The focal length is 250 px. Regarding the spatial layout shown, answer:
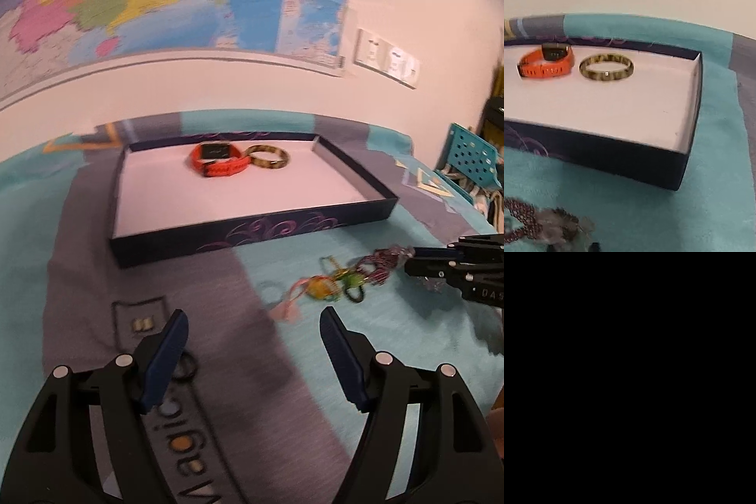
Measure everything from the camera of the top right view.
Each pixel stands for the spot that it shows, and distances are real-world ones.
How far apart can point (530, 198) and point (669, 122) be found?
129 mm

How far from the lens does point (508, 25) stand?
402mm

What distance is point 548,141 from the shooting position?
165 mm

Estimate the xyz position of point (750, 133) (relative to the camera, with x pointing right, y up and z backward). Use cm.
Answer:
(11.1, -0.1, -21.5)

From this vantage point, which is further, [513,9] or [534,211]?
[513,9]

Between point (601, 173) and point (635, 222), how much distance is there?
0.145 ft

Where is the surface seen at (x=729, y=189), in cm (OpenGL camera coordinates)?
(7.0, -3.9, -16.3)

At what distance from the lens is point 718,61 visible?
34.9 cm

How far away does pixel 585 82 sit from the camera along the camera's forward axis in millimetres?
271

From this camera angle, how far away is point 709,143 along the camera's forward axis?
0.200m

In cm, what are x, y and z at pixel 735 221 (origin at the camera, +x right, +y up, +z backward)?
(6.9, -5.4, -14.2)

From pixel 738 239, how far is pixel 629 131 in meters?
0.116

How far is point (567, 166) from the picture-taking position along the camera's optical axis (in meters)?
0.172

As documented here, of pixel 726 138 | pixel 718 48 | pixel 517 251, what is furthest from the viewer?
pixel 718 48

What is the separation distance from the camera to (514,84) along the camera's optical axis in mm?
272

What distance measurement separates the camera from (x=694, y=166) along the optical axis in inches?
7.03

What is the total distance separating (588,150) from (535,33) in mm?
326

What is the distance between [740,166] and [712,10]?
0.253 m

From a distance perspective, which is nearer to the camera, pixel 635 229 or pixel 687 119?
pixel 635 229

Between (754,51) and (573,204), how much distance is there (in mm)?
327

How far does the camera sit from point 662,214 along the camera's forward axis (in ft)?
0.472

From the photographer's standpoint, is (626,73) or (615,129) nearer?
(615,129)

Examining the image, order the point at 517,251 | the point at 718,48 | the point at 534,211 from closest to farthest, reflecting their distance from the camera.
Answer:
1. the point at 517,251
2. the point at 534,211
3. the point at 718,48
